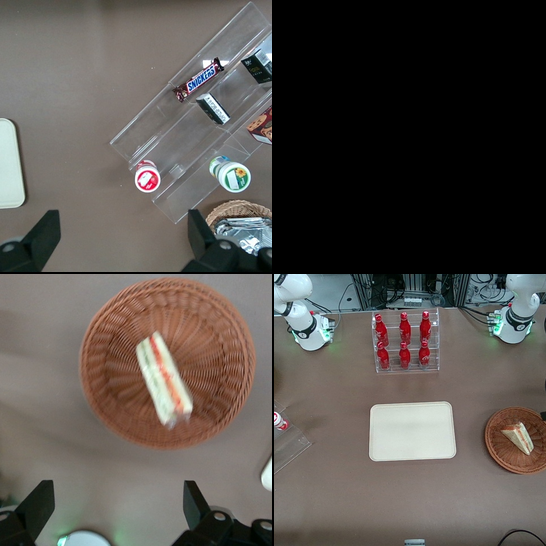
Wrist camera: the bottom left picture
- the basket @ (124,415) distance to camera (inches): 17.9
- point (243,448) camera range (inches): 18.6
- point (141,329) depth (from camera) (inches): 15.5
